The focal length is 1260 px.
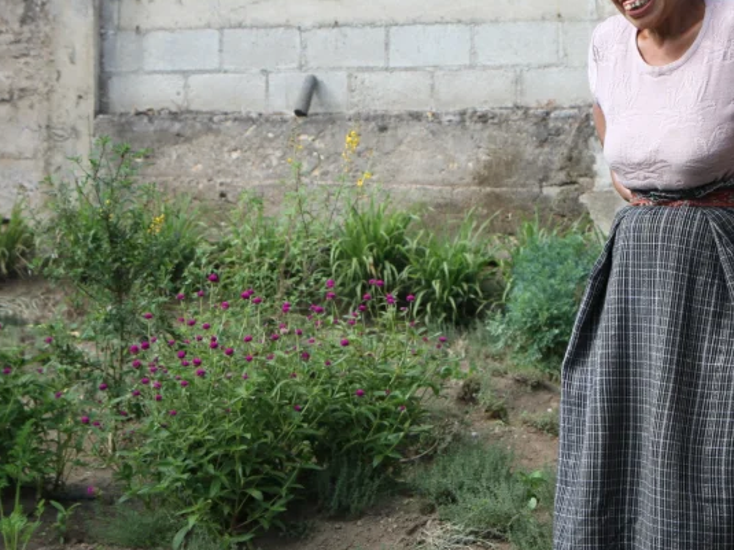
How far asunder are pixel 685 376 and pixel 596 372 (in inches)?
8.4

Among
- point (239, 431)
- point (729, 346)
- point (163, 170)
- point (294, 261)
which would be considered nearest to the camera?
point (729, 346)

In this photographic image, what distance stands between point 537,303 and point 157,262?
1.78 metres

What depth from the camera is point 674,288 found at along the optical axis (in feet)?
9.01

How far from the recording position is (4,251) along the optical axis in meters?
7.26

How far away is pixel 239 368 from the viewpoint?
13.6 ft

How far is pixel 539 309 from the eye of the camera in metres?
5.61

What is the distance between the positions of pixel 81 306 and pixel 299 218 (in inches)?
48.0

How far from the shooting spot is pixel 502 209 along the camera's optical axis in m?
6.97

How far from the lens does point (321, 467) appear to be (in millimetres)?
4136

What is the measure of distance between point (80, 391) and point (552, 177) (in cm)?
315

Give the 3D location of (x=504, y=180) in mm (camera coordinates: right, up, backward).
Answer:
(759, 523, -6961)

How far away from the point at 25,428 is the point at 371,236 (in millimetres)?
2640

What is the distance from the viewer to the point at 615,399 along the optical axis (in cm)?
284

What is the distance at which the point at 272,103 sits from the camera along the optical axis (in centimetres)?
746

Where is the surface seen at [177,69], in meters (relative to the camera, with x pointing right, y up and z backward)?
(-1.12, 1.22, -7.61)

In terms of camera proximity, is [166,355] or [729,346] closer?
[729,346]

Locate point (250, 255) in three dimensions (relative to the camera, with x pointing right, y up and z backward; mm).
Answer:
(-565, 92, -6202)

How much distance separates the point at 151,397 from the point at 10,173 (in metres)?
4.06

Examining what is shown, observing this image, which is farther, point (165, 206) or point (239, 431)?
point (165, 206)

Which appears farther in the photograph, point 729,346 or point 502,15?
point 502,15

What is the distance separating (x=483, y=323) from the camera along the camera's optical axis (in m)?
6.14

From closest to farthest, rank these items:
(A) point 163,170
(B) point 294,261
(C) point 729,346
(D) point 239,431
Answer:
(C) point 729,346 < (D) point 239,431 < (B) point 294,261 < (A) point 163,170
